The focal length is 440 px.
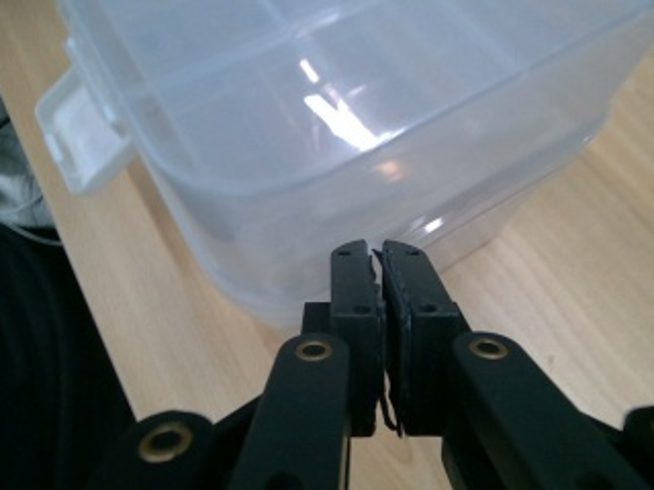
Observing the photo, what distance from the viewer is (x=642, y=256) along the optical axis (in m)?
0.279

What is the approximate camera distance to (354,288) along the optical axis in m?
0.091

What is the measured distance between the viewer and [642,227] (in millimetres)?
287

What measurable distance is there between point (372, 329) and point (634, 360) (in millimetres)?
252

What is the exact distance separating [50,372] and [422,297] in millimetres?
266

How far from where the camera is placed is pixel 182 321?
0.271 meters

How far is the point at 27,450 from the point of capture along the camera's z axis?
0.241 metres

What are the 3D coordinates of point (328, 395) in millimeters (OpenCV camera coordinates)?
(0, 20, 60)

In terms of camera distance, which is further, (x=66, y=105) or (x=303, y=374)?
(x=66, y=105)

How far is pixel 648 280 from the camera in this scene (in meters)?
0.273

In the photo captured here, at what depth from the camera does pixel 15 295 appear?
286 millimetres

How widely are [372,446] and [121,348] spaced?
0.515 feet

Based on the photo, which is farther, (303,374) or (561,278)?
(561,278)

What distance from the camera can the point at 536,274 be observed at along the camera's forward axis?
276 mm

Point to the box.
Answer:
(346,123)

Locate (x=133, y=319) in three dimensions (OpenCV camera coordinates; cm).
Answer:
(-11.8, 4.6, 27.2)

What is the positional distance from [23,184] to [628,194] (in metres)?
0.456

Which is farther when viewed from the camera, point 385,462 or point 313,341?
point 385,462
